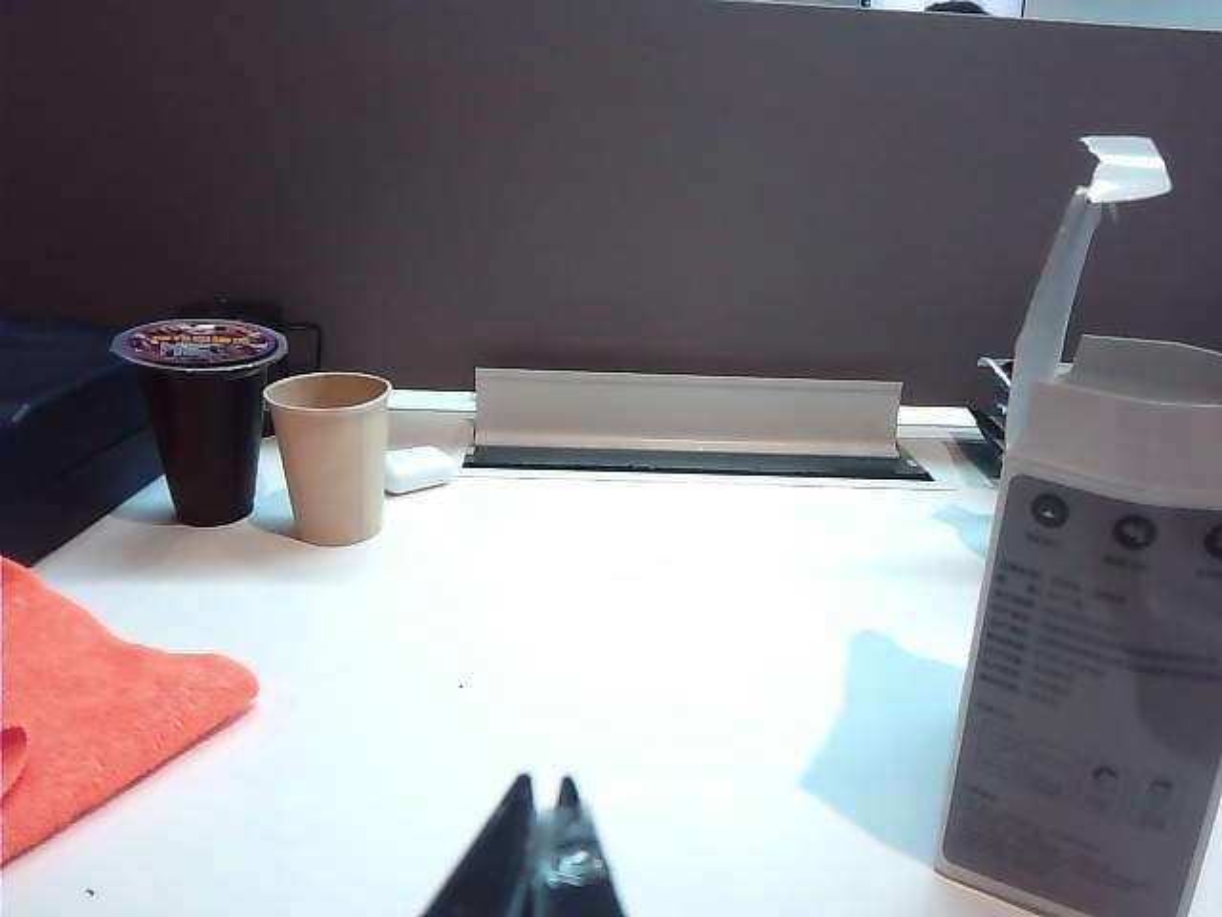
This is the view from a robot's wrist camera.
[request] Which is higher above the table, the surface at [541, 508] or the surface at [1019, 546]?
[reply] The surface at [1019, 546]
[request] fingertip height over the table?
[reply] Approx. 18.6 cm
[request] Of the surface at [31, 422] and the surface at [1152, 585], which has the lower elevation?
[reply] The surface at [31, 422]
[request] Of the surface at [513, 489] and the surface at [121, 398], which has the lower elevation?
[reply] The surface at [513, 489]
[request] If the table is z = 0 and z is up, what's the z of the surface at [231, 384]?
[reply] Approx. 10.1 cm
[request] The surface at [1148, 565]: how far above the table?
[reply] Approx. 13.8 cm
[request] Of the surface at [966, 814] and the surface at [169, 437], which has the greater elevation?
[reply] The surface at [169, 437]
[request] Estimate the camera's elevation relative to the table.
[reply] Approx. 25.6 cm
